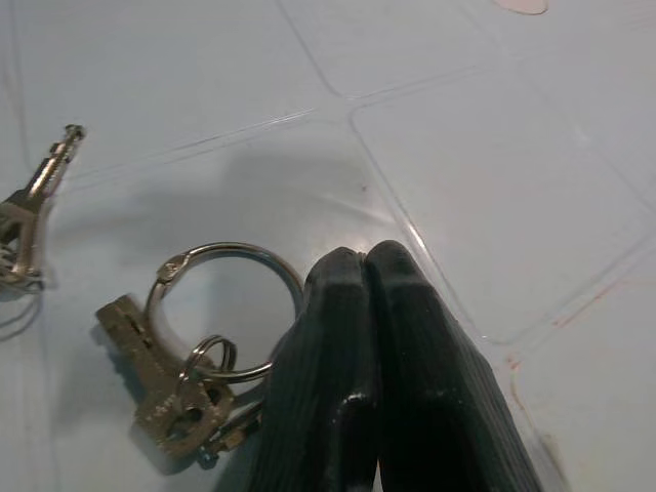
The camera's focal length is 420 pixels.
[request] Relative to the point at (99, 305), how far back does the point at (618, 174) sit?
(1) 0.680 m (2) 0.333 m (3) 0.080 m (4) 0.163 m
[reply] 3
[request] So is the point at (490, 152) further from the camera than 0.08 m, would you say?
(1) Yes (2) No
[reply] 1
[request] Estimate the camera's range to the point at (94, 190).
(1) 0.193 m (2) 0.119 m (3) 0.502 m (4) 0.311 m
[reply] 2
[request] Estimate depth: the point at (460, 41).
(1) 0.381 m (2) 0.216 m
[reply] 2
